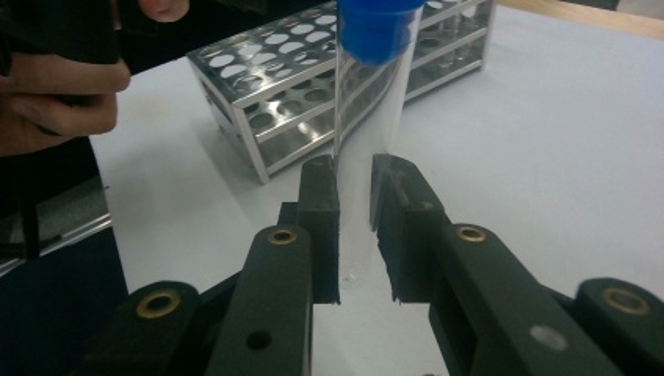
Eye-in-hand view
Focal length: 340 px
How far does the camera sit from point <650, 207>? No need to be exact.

20 centimeters

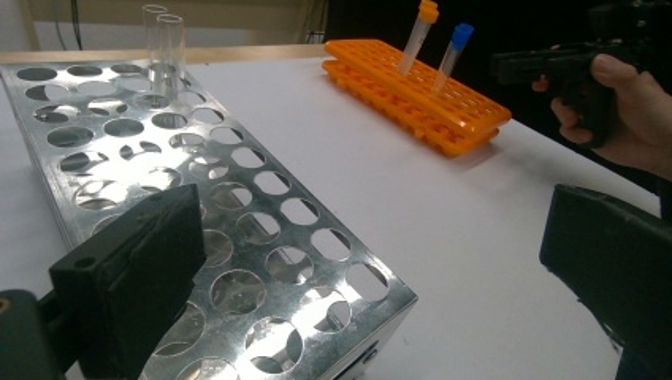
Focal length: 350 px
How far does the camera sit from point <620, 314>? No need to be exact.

7 centimeters

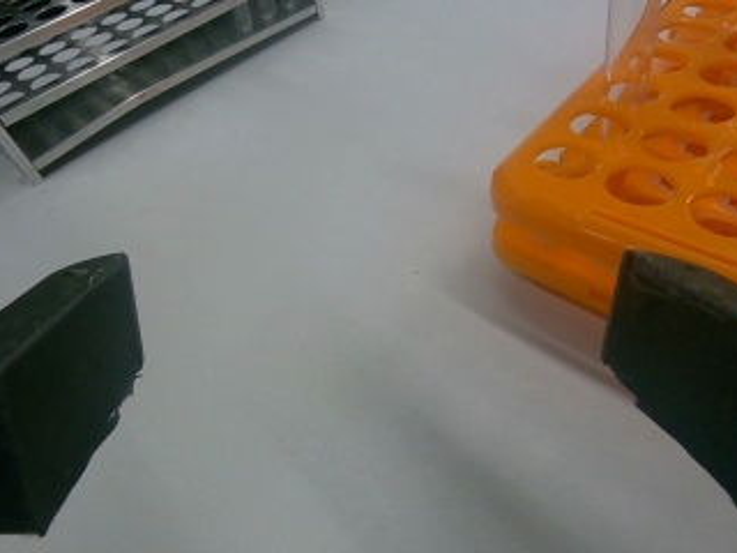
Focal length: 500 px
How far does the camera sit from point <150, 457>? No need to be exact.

16 centimeters

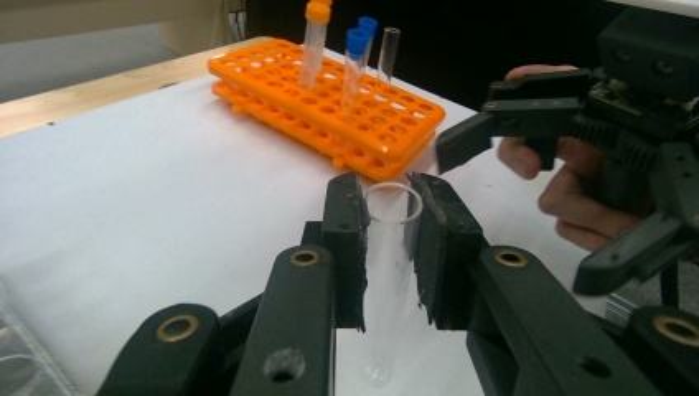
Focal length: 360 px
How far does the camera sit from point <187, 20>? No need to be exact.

169 centimeters

